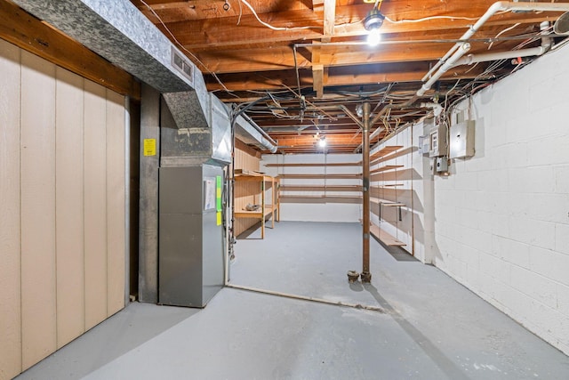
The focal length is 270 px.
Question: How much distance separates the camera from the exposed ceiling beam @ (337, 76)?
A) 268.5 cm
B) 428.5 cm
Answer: A

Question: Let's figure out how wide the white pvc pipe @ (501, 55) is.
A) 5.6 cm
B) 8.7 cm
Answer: A

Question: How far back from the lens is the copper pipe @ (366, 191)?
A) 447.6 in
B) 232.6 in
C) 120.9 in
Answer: C

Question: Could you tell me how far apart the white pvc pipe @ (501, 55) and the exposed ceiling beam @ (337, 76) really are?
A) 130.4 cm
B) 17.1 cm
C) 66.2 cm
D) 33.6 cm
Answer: A

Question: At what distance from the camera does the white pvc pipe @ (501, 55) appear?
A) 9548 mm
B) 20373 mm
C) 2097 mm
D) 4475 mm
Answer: C

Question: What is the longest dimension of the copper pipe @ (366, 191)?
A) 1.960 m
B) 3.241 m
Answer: A

